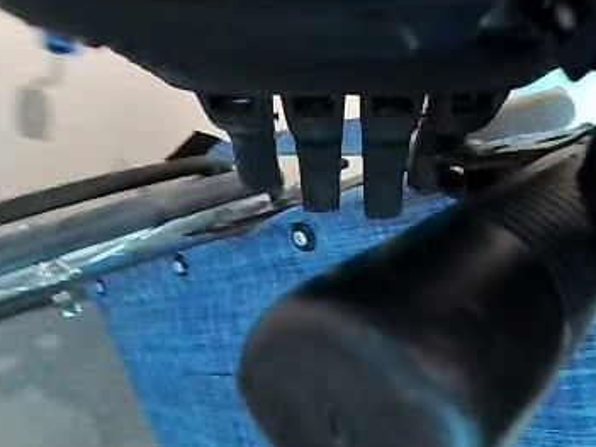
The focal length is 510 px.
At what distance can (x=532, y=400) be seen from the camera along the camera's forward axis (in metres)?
0.06

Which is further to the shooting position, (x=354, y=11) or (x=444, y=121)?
(x=444, y=121)

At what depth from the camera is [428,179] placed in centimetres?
12.9

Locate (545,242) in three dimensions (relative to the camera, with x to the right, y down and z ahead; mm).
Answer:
(36, 3, 71)

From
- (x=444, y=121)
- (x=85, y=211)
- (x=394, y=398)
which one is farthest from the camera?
(x=85, y=211)

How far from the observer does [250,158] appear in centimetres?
13.5

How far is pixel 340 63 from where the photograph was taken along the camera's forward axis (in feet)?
0.22

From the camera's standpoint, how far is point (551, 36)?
6.0 cm

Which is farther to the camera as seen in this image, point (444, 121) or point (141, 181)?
point (141, 181)

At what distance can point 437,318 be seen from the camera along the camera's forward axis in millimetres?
58

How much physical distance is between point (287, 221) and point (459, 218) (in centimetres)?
12.9

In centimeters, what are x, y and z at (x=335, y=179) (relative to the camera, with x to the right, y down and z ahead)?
(1.0, -1.1, 13.4)

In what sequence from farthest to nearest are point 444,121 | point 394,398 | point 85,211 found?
point 85,211, point 444,121, point 394,398

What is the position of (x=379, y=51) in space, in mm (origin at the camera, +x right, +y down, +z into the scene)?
(10, -21, 65)

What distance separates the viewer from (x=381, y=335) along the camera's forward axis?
5.7cm

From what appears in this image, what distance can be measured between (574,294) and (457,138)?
60 mm

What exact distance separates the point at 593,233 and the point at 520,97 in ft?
0.27

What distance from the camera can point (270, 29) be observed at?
0.06m

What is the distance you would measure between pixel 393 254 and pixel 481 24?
0.03m

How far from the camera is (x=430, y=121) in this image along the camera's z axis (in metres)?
0.12

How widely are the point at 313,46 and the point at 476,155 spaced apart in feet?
0.24

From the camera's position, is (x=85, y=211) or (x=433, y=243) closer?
(x=433, y=243)
